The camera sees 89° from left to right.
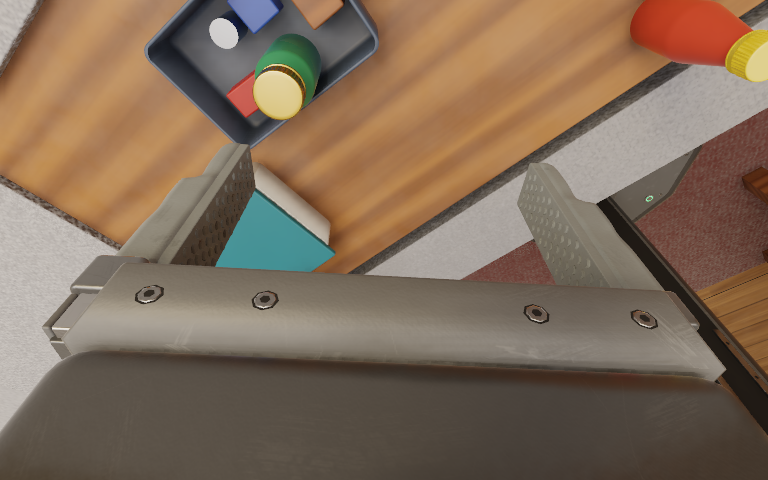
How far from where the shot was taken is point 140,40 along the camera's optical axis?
13.75 inches

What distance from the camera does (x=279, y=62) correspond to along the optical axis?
0.296 meters

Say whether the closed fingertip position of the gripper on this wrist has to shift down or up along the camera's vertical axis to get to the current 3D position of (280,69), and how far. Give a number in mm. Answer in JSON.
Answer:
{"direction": "up", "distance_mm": 96}

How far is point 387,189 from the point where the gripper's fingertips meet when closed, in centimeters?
29.6

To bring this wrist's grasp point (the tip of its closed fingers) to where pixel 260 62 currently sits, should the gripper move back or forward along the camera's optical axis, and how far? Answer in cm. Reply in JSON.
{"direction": "forward", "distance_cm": 14.0}

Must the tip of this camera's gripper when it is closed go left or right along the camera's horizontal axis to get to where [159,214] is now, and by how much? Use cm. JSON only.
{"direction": "left", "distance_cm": 6.6}

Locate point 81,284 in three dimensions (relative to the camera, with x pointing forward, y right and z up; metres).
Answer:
(0.084, -0.065, -0.010)

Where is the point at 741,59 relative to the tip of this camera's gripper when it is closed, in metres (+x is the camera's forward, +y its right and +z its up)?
(0.093, 0.230, 0.090)

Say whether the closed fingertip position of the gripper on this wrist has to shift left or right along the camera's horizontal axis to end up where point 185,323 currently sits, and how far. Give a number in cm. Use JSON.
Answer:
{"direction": "left", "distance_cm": 3.6}

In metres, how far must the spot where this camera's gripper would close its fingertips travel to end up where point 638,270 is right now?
0.093

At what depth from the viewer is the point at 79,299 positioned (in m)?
0.082

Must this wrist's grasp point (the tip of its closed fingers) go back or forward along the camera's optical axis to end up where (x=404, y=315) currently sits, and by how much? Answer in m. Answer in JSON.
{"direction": "back", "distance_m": 0.091}

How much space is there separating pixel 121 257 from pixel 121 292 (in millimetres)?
25

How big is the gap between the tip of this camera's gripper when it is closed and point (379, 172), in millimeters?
284

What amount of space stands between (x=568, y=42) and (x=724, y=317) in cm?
206.7

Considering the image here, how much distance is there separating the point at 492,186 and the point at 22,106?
49.8cm

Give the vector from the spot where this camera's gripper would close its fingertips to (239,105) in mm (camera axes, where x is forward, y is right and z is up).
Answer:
(199, -135, 97)

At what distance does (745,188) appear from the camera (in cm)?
132.8

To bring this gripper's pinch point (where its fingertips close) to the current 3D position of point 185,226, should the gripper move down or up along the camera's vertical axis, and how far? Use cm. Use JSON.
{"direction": "down", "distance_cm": 2.3}

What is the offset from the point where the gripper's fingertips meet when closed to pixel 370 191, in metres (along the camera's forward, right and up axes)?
(0.296, -0.018, 0.030)
